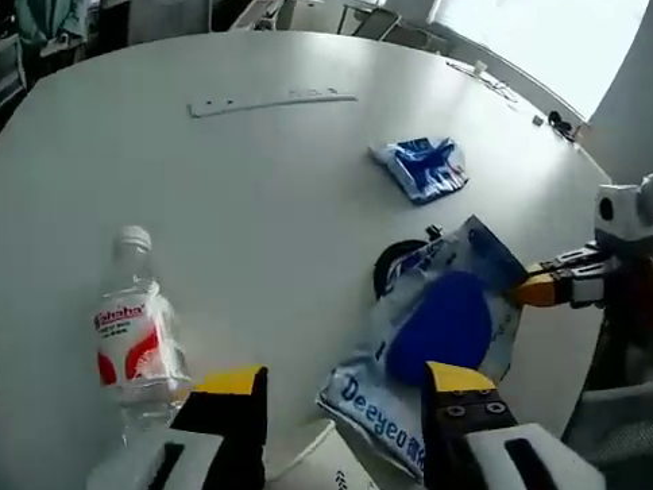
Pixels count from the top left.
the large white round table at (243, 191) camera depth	27.0 cm
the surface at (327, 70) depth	55.4 cm
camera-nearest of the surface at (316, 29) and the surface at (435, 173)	the surface at (435, 173)
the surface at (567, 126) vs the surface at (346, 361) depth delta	84.6 cm
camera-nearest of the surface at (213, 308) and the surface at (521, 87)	the surface at (213, 308)
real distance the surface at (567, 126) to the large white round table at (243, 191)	164.5 cm
